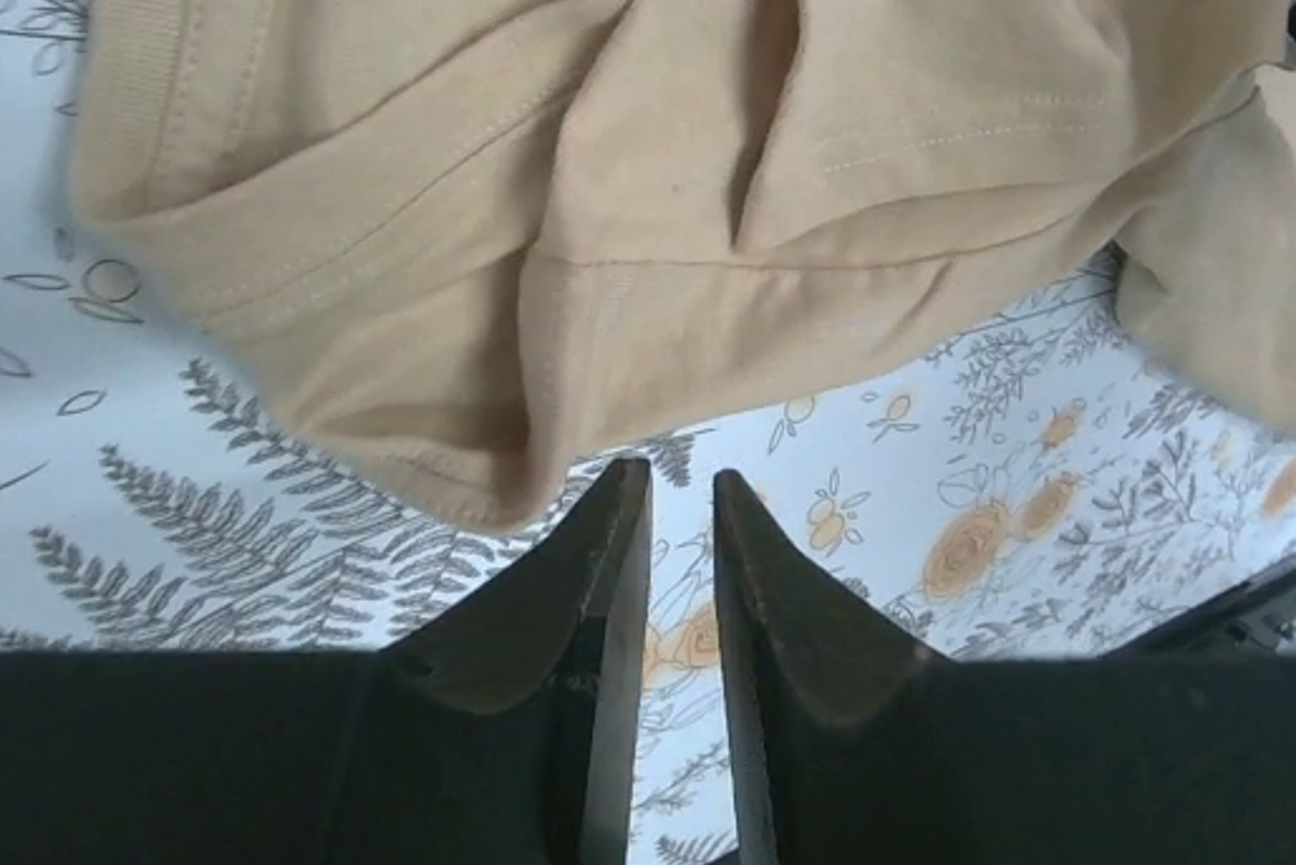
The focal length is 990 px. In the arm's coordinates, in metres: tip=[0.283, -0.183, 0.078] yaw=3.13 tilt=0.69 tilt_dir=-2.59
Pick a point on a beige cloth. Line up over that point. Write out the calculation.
Beige cloth: at (566, 104)
Going straight down, the gripper lands at: (543, 368)
Gap right in the picture ≈ 0.012 m
Gap up in the picture ≈ 0.044 m
Picture right, in the arm's axes = (cos(yaw), sin(yaw)) = (cos(3.13), sin(3.13)) = (-1.000, 0.012)
Picture up, in the arm's axes = (-sin(yaw), cos(yaw)) = (-0.012, -1.000)
Move = gap right × picture right + gap up × picture up = 0.012 × (-1.000, 0.012) + 0.044 × (-0.012, -1.000) = (-0.013, -0.044) m
Goal = tip + move = (0.283, -0.183) + (-0.013, -0.044) = (0.270, -0.227) m
Length of the move = √((-0.013)² + (-0.044)²) = 0.046 m
Lined up already (within 0.02 m)? 0.046 ≥ 0.02, so no
